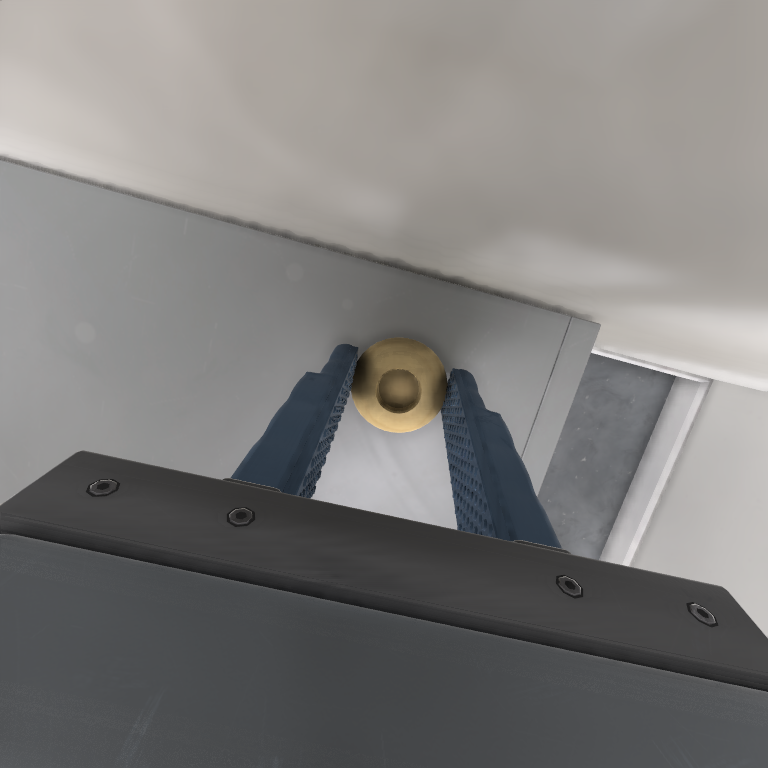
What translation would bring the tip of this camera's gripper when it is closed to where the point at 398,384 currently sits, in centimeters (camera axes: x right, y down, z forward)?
(-0.1, 0.3, -0.6)

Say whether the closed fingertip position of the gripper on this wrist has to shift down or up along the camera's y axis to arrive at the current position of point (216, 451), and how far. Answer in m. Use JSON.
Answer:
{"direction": "down", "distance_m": 0.045}

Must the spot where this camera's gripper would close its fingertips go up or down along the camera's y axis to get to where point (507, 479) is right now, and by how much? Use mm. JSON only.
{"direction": "down", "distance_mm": 31}

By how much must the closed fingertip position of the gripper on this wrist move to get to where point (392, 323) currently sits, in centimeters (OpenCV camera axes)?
(-0.4, -3.2, 2.8)

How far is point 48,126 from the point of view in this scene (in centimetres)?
11.5

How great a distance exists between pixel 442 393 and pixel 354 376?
0.04m

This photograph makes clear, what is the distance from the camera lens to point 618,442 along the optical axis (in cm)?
106.9

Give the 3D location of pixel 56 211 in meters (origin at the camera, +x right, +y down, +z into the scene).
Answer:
(-0.186, -0.098, 0.230)

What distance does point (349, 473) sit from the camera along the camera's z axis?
10.04 inches

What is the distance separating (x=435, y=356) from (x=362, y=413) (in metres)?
0.05

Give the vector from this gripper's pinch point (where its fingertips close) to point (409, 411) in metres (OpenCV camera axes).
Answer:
(0.004, 0.016, -0.012)

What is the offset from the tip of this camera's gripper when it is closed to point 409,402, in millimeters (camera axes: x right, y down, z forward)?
(4, 12, -5)

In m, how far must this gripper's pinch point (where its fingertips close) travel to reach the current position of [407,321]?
0.04

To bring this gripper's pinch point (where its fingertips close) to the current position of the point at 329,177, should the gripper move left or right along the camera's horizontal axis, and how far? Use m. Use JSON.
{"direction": "left", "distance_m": 0.020}

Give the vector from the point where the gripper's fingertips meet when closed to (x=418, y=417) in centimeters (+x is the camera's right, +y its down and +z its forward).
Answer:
(0.8, 1.9, -0.9)

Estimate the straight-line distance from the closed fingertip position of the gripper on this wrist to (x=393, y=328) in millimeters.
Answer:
41

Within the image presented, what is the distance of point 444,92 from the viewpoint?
42 mm

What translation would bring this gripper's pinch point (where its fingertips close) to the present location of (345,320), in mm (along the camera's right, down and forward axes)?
(-31, -34, 28)

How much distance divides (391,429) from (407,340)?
0.05 m

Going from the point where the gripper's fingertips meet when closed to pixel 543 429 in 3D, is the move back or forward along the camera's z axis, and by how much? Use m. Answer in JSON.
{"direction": "forward", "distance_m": 0.037}
